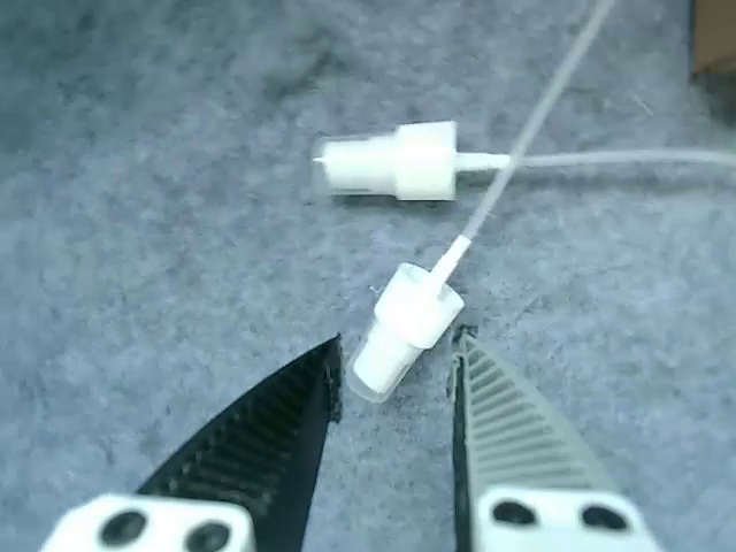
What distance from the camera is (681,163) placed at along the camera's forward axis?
160mm

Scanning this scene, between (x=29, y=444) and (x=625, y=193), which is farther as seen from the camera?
(x=29, y=444)

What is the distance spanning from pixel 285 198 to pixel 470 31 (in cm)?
8.1

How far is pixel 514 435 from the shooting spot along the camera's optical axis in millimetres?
94

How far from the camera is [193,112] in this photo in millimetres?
182

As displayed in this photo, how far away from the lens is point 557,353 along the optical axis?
0.175 metres

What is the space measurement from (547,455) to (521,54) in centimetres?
12.6

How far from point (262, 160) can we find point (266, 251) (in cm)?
3.2

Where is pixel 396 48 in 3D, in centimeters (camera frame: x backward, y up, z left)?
(-16.8, 7.3, -1.0)

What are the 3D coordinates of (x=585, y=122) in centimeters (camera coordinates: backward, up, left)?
(-16.3, 4.8, -6.9)

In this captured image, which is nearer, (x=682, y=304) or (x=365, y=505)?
(x=682, y=304)

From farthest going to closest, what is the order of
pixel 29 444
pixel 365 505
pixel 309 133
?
pixel 29 444 → pixel 365 505 → pixel 309 133

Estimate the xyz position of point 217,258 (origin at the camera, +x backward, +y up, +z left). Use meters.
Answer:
(-0.190, 0.007, 0.054)

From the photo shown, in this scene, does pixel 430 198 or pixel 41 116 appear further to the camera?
pixel 41 116

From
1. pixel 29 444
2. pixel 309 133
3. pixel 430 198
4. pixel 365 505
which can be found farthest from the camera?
pixel 29 444

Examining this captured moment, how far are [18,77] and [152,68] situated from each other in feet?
0.176

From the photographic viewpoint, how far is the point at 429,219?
17.5 cm

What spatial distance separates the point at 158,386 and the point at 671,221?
190mm

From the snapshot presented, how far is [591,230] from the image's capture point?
6.58 inches

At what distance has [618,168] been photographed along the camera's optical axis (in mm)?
163

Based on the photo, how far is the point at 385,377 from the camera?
0.550 feet

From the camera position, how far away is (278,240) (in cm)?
18.5

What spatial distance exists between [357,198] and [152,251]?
80mm
